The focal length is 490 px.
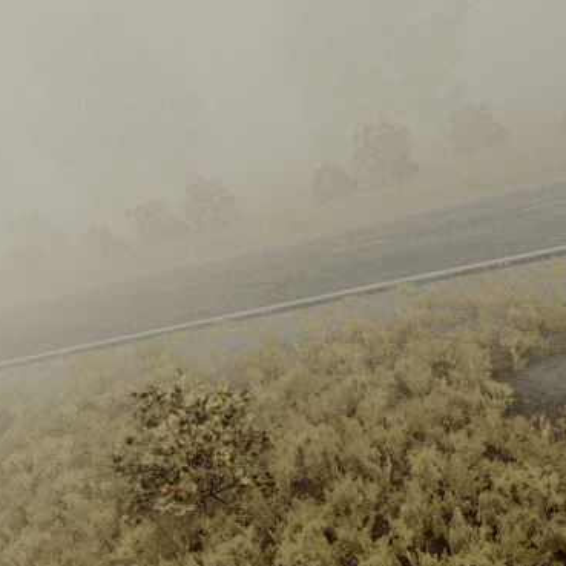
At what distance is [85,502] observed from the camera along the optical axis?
256 inches

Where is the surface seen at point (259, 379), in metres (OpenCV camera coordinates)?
(-0.49, 1.85, 9.44)

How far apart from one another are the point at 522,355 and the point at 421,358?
167cm

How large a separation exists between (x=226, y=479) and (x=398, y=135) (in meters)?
23.4

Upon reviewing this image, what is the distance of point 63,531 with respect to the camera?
257 inches

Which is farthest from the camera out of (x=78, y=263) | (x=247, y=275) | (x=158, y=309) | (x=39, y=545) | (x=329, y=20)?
(x=329, y=20)

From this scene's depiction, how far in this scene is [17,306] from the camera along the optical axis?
19.5 m

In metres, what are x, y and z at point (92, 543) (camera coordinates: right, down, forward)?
(-2.31, 3.15, 5.66)

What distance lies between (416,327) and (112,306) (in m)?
10.2

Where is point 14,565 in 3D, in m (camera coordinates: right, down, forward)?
(-3.52, 3.71, 5.99)

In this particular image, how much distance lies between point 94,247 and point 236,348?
53.7 feet

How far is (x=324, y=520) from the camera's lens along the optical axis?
18.9 ft

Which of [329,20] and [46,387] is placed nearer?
[46,387]

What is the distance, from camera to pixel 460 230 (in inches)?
615

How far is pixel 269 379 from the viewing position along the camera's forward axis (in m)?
9.79

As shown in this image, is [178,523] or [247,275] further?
[247,275]

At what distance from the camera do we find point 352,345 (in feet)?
33.1

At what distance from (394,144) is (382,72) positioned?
1917 cm

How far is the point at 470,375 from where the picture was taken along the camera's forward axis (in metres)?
8.46

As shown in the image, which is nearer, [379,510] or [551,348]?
[379,510]

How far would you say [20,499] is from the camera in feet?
23.8

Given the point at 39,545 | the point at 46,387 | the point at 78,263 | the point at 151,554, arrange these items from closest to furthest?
1. the point at 151,554
2. the point at 39,545
3. the point at 46,387
4. the point at 78,263

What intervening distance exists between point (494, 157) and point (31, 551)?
89.6 ft
